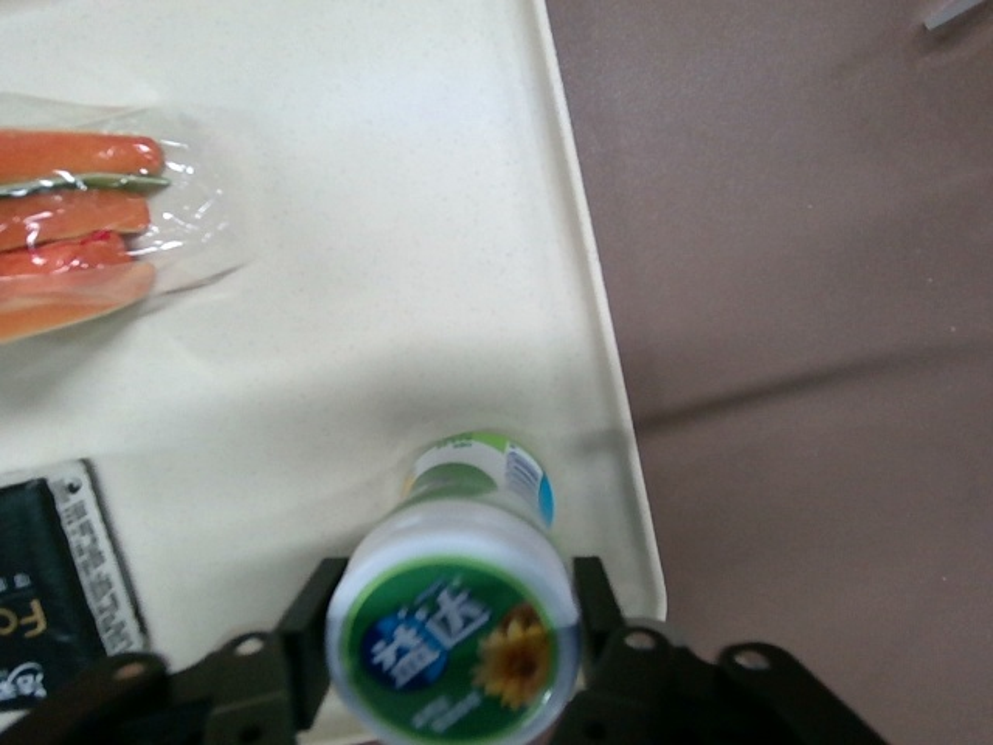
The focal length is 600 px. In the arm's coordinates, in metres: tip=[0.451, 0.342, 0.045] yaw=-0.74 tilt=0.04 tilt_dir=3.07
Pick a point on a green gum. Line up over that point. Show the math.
Green gum: at (453, 630)
Spot straight below the gripper: (465, 578)
Gap right in the picture: about 0.002 m
Gap up in the picture: about 0.006 m, after correcting for the viewing angle (in raw pixels, the point is below the landing spot)
Picture right, in the arm's axes = (cos(yaw), sin(yaw)) = (cos(-0.74), sin(-0.74)) = (0.738, -0.674)
Picture up, in the arm's axes = (-sin(yaw), cos(yaw)) = (0.674, 0.738)
Move = gap right * picture right + gap up * picture up = 0.002 * (0.738, -0.674) + 0.006 * (0.674, 0.738) = (0.006, 0.003) m
Goal = tip + move = (0.451, 0.342) + (0.006, 0.003) = (0.457, 0.345) m
Distance to move = sqrt(0.006^2 + 0.003^2) = 0.007 m
Lined up before the move (within 0.02 m)? 0.007 < 0.02, so yes
